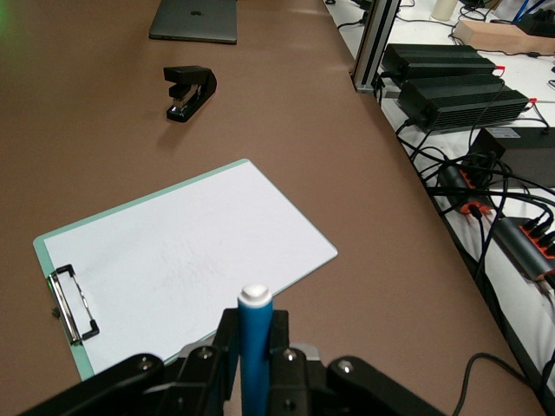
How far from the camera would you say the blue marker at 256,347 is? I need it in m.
Estimated at 0.147 m.
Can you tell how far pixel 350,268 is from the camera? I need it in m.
Close to 0.428 m.
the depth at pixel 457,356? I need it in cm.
Approximately 36.7 cm.
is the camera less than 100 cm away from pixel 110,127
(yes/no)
yes
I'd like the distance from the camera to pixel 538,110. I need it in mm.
It's roughly 802 mm from the lens.
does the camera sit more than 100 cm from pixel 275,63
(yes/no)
no
